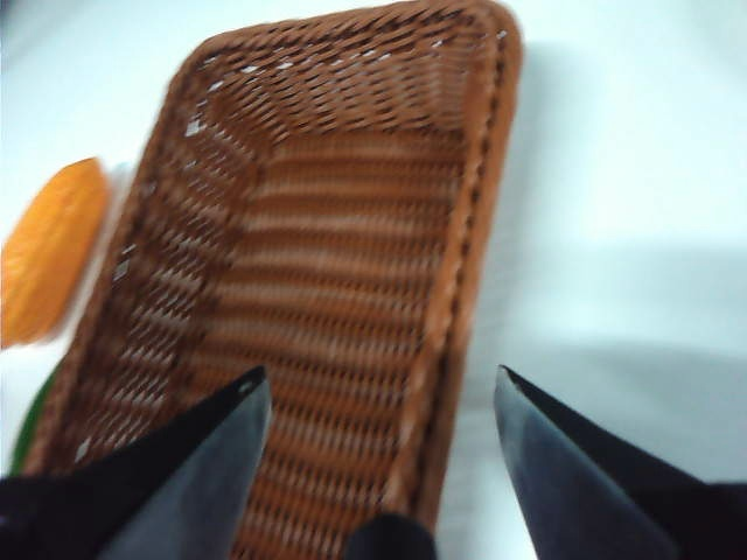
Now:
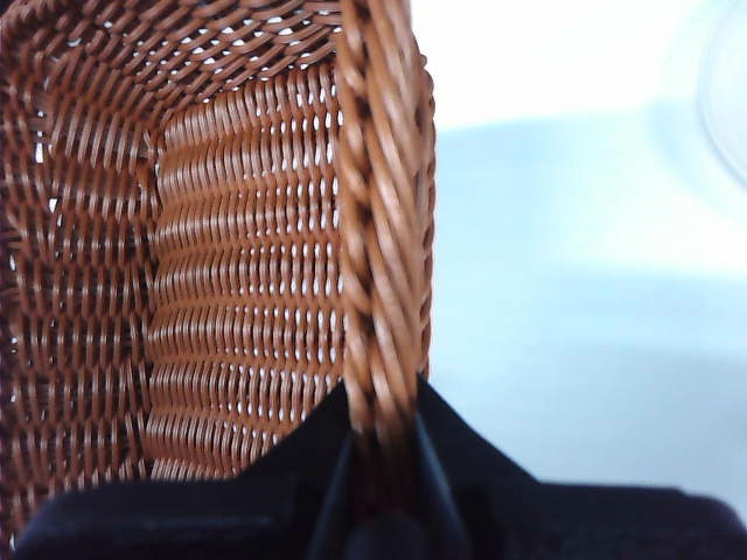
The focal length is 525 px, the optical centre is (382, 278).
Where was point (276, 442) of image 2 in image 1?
on the gripper
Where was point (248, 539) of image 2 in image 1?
on the gripper
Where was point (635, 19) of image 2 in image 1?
out of view
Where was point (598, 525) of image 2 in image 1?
on the gripper
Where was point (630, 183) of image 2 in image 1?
[644, 79]
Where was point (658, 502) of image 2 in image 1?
on the gripper
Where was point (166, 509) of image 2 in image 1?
on the gripper
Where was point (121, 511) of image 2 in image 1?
on the gripper
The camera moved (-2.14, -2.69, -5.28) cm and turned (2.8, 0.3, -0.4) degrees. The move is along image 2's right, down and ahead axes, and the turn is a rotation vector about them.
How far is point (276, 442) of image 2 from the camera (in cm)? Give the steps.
Same point in image 1: it moves with the camera, so can't triangulate
Depth ~ 11.2 cm
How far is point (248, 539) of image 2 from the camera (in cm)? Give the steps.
Same point in image 1: it moves with the camera, so can't triangulate
Depth ~ 6.1 cm
